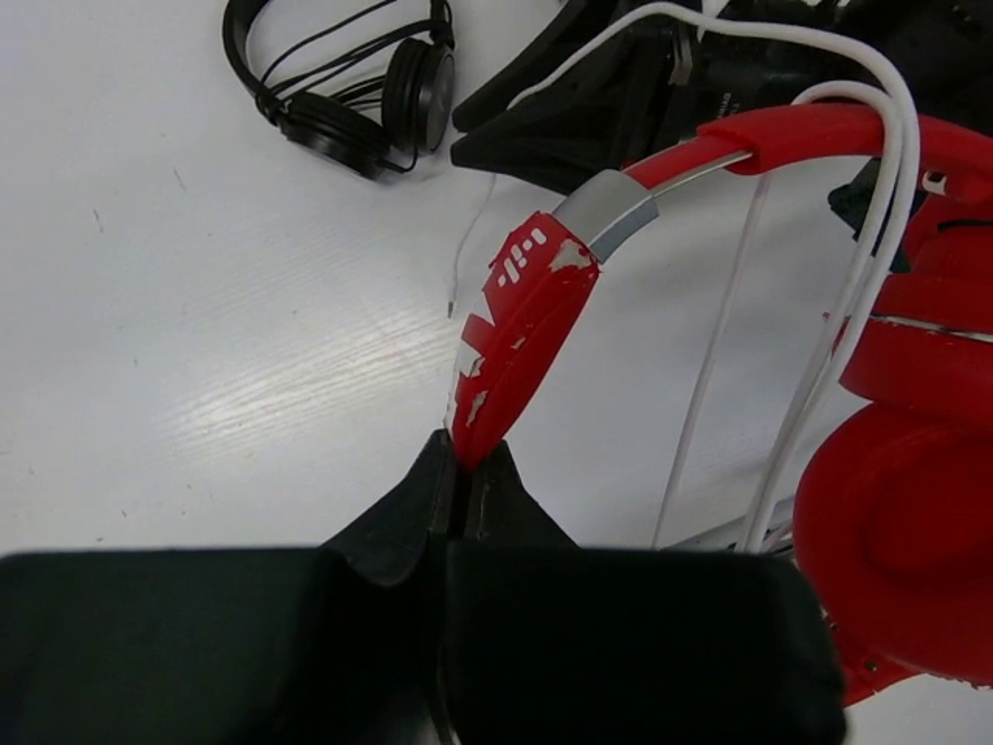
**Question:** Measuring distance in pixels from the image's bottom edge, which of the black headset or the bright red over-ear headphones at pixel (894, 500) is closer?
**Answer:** the bright red over-ear headphones

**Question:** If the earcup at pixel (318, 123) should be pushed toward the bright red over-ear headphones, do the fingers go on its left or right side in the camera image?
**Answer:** left

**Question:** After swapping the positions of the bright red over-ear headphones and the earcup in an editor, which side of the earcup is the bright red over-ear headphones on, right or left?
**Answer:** left

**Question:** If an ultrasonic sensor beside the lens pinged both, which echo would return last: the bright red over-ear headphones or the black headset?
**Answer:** the black headset

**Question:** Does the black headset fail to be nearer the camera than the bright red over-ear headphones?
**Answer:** yes

